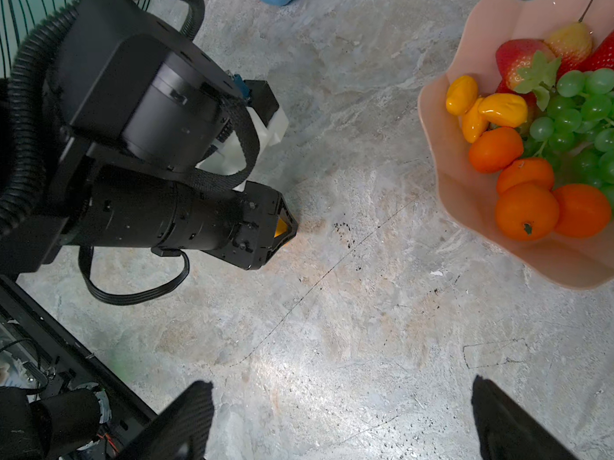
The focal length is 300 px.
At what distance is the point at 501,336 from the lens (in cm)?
25.5

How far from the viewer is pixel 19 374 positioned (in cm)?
46.8

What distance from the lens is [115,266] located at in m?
0.45

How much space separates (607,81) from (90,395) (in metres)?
0.60

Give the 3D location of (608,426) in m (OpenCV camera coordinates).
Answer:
(0.243, 0.150, 0.215)

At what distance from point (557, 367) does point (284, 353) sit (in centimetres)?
25.8

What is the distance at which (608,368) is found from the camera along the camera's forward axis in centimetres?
22.1

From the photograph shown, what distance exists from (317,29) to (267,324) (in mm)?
355

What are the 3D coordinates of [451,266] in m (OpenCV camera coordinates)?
(0.144, 0.034, 0.280)

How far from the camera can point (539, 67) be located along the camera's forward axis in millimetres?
217

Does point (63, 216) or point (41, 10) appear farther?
point (41, 10)

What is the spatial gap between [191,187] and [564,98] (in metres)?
0.30

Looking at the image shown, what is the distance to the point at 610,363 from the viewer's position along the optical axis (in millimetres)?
220

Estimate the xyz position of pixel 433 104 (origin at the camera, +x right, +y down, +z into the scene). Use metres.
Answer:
(0.114, -0.106, 0.254)

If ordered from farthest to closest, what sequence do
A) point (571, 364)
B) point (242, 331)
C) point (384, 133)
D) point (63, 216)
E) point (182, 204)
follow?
point (242, 331) → point (384, 133) → point (571, 364) → point (182, 204) → point (63, 216)

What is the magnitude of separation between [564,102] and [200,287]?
0.42m

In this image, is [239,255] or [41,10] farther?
[41,10]

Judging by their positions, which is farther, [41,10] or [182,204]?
[41,10]

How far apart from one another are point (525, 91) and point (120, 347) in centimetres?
53.3

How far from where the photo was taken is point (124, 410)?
1.283ft

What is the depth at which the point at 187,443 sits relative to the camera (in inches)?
3.08

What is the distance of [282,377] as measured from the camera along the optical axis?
33.0cm

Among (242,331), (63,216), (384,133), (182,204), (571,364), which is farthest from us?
(242,331)
